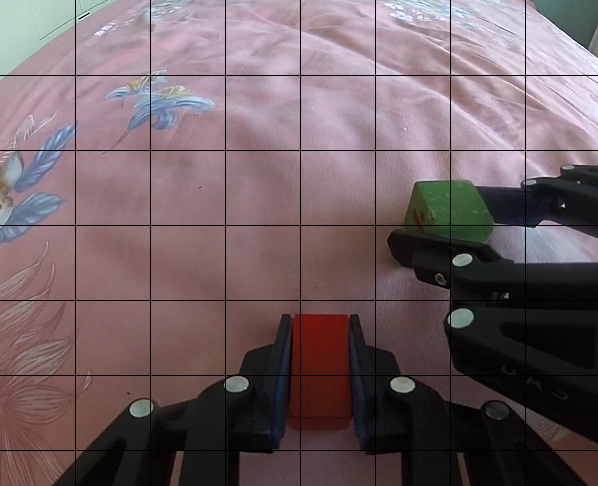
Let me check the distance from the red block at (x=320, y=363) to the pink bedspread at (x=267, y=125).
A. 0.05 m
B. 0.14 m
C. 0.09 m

B

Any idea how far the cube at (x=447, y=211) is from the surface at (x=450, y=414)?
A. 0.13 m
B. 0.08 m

B

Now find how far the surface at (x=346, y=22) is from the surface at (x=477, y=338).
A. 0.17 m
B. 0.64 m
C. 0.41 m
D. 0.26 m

C

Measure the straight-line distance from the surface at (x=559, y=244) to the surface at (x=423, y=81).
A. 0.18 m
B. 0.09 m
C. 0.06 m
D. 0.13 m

A

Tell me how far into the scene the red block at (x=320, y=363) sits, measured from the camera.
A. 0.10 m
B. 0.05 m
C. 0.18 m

A

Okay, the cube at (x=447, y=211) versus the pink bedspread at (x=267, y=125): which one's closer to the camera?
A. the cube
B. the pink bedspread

A

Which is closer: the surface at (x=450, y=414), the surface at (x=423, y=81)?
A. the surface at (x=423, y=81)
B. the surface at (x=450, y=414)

B

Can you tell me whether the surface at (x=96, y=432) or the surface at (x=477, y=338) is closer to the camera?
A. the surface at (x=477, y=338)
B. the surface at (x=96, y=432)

A

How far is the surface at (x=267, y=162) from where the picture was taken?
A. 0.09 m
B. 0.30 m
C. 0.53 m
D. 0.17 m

D

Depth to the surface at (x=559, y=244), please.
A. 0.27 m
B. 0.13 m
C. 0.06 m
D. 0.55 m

B

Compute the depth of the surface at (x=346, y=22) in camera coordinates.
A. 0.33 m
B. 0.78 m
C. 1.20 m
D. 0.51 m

A

